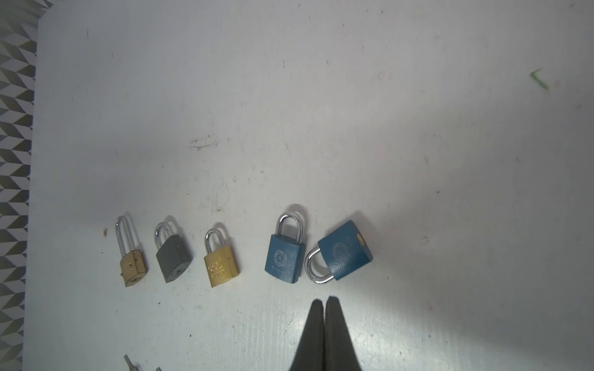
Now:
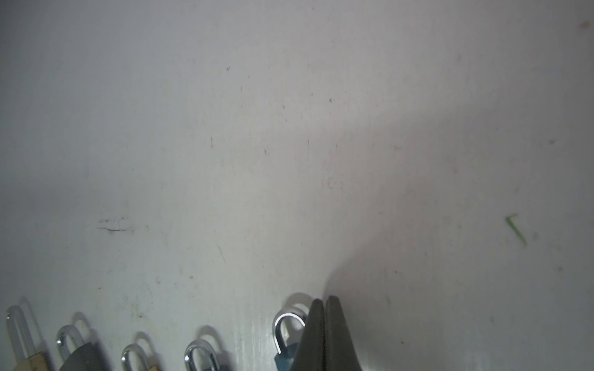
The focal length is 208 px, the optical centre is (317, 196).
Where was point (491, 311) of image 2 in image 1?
[517, 152]
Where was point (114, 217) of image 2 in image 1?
[201, 137]
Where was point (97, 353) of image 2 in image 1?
[183, 244]
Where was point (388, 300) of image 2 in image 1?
[427, 158]
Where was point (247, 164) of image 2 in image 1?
[312, 75]
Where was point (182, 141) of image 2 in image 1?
[259, 68]
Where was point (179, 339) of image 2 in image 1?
[249, 222]
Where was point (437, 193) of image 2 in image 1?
[471, 66]
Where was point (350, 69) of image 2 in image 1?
out of view
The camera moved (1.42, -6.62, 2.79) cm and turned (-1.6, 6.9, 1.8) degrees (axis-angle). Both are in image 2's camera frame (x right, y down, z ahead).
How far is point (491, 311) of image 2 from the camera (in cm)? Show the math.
Match in image 1: (517, 152)
Lens distortion: small, but non-square pixels can throw off triangulation
Estimated depth ≈ 7.8 cm
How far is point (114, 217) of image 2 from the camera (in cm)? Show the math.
Match in image 1: (201, 137)
Lens distortion: small
Corrected for the turn = (201, 137) rotated by (1.6, -6.9, -1.8) degrees = (162, 130)
Disparity in y = 130 - 217 = -87 px
Pixels from centre = 130 - 196 = -66 px
Depth = (focal length · move down - pixels from centre · move ahead) / disparity = (208 · (-6.62) - (-66) · 2.79) / (-87) = (-1376.96 - (-184.14)) / (-87) = -1192.82 / (-87) = 13.7 cm
